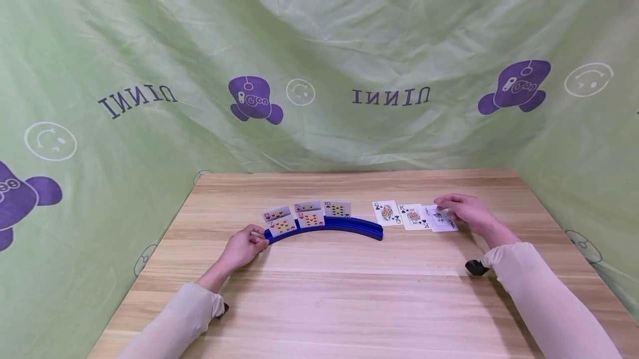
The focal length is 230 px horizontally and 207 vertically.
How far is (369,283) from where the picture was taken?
49.8 cm

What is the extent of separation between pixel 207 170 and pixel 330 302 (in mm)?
605

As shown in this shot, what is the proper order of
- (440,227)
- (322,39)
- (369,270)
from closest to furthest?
(322,39) < (369,270) < (440,227)

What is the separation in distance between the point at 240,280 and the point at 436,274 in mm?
433

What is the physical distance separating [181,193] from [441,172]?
803 mm

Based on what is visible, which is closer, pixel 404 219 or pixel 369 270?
pixel 369 270

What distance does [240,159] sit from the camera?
748 millimetres

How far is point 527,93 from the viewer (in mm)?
539

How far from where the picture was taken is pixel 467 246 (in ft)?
1.77

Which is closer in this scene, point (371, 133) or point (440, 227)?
point (440, 227)

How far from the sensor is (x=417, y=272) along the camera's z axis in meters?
0.51

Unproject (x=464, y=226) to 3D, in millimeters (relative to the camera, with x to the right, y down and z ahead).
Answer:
(352, 128, 566)

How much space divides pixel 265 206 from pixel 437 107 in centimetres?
54.5

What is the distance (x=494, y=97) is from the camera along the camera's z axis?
0.55 m

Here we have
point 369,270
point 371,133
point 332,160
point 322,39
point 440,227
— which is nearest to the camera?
point 322,39

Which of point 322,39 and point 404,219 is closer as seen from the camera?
point 322,39

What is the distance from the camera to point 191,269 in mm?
557

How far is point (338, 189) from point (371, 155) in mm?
149

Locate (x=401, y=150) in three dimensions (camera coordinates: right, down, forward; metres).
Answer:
(0.238, -0.096, 0.678)

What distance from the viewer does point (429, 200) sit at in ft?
2.12

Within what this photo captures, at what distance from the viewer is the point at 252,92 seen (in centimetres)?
55.5

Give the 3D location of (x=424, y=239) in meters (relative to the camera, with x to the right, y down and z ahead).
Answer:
(0.255, 0.161, 0.567)

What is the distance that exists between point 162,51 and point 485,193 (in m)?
0.88
